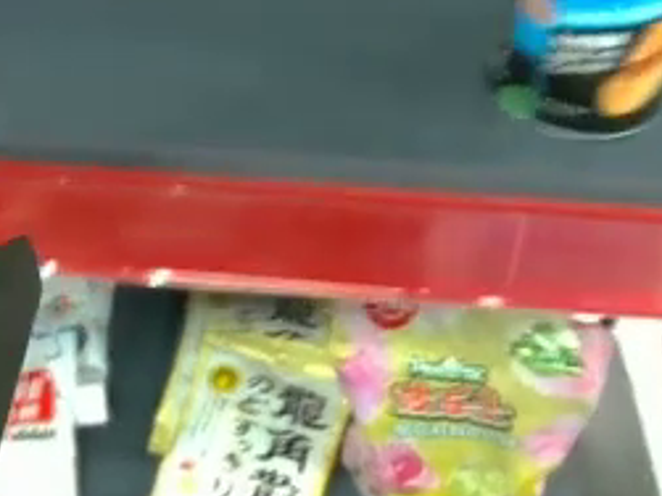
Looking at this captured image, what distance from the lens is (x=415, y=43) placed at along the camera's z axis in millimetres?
337

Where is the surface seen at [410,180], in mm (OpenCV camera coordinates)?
(25, -21, 288)

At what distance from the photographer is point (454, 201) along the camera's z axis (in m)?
0.286

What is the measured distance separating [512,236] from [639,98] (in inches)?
2.35

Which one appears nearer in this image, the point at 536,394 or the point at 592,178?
the point at 592,178

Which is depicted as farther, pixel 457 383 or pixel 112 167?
pixel 457 383

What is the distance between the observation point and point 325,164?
0.291 meters

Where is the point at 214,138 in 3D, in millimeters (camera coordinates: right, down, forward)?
(-40, -37, 297)

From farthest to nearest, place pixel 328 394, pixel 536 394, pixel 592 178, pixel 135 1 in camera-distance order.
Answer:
pixel 328 394 > pixel 536 394 > pixel 135 1 > pixel 592 178

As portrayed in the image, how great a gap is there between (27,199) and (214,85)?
3.07 inches

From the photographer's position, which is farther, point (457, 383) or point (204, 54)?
point (457, 383)

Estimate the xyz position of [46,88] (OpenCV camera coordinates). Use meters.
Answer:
(-0.104, -0.058, 0.317)

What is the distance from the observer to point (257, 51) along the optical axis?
1.095 feet

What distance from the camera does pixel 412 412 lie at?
0.570 metres

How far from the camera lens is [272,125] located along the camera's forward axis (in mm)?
302

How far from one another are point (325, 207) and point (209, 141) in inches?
1.82

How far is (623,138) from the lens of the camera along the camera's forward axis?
30.0 centimetres

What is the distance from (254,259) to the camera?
29.6cm

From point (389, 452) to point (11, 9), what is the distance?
378mm

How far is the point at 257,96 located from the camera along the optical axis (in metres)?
0.314

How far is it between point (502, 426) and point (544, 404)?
3.2 cm

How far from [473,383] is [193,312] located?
278 millimetres

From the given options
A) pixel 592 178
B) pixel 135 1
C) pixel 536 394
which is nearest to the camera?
pixel 592 178
